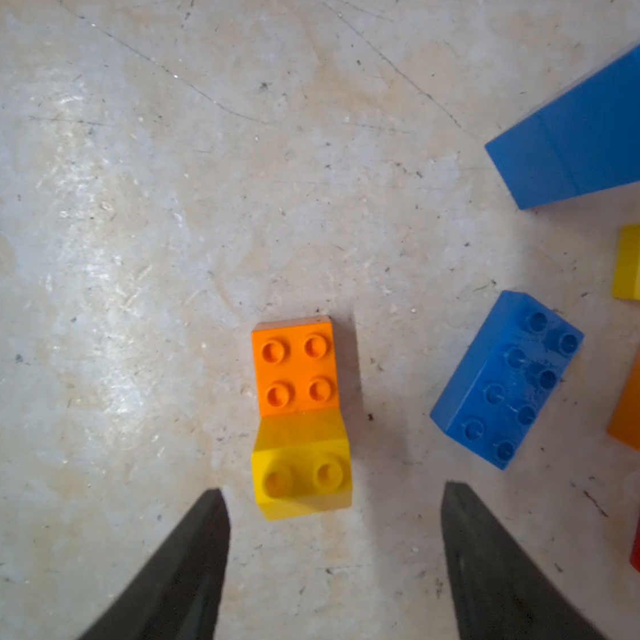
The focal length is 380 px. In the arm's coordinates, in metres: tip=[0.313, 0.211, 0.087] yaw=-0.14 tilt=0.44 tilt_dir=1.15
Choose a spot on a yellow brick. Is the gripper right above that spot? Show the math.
Yellow brick: at (303, 450)
Going straight down, the gripper lands at: (320, 459)
Gap right in the image: about -0.006 m
Gap up in the image: about 0.003 m
Image right, in the arm's axes = (cos(yaw), sin(yaw)) = (cos(-0.14), sin(-0.14)) = (0.990, -0.140)
Image up, in the arm's axes = (-sin(yaw), cos(yaw)) = (0.140, 0.990)
Move = gap right * image right + gap up * image up = -0.006 * (0.990, -0.140) + 0.003 * (0.140, 0.990) = (-0.006, 0.004) m
Target = tip + move = (0.313, 0.211) + (-0.006, 0.004) = (0.307, 0.215) m
Distance to move = sqrt((-0.006)^2 + 0.004^2) = 0.007 m
Lined up (within 0.02 m)? 0.007 < 0.02, so yes
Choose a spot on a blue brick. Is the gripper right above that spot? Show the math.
Blue brick: at (523, 348)
Going straight down, the gripper lands at: (320, 459)
Gap right in the image: about 0.088 m
Gap up in the image: about 0.031 m
Image right, in the arm's axes = (cos(yaw), sin(yaw)) = (cos(-0.14), sin(-0.14)) = (0.990, -0.140)
Image up, in the arm's axes = (-sin(yaw), cos(yaw)) = (0.140, 0.990)
Move = gap right * image right + gap up * image up = 0.088 * (0.990, -0.140) + 0.031 * (0.140, 0.990) = (0.091, 0.018) m
Target = tip + move = (0.313, 0.211) + (0.091, 0.018) = (0.404, 0.229) m
Distance to move = sqrt(0.091^2 + 0.018^2) = 0.093 m
Lined up (within 0.02 m)? 0.093 >= 0.02, so no
